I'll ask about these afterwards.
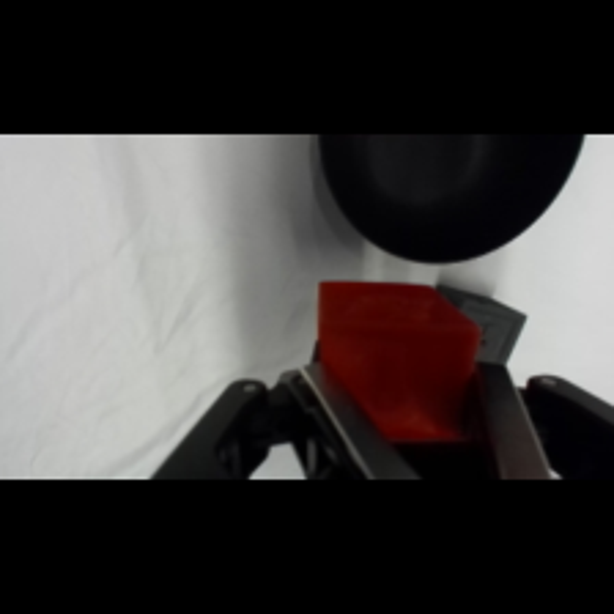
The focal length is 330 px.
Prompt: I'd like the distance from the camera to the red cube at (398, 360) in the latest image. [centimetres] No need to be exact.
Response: 11

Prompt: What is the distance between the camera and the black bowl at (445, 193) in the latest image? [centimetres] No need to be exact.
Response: 28

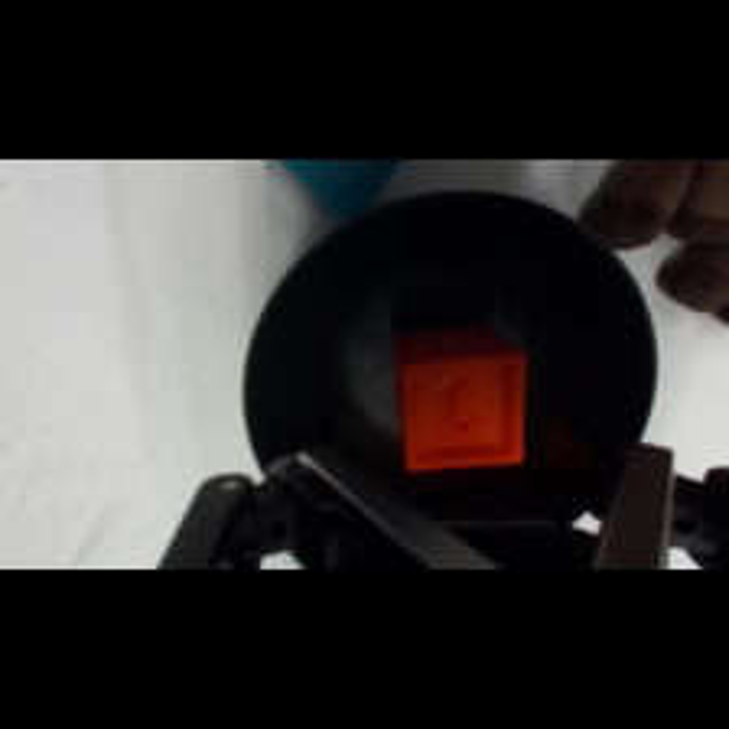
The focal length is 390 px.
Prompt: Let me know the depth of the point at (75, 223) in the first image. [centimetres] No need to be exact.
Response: 28

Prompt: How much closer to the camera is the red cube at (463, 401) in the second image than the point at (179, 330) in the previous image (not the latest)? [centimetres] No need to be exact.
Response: 13

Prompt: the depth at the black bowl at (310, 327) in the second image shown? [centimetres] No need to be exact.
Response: 20

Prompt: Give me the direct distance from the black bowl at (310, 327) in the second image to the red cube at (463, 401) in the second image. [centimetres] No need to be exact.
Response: 8

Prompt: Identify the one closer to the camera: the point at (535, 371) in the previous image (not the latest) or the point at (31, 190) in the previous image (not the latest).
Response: point at (31, 190) in the previous image (not the latest)

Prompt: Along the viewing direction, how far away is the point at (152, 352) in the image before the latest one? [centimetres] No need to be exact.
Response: 31

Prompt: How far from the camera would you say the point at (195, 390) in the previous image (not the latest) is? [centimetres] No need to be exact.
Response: 32

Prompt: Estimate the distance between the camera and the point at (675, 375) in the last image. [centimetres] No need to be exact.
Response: 24

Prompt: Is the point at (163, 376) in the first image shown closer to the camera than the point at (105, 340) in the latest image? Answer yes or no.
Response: No.

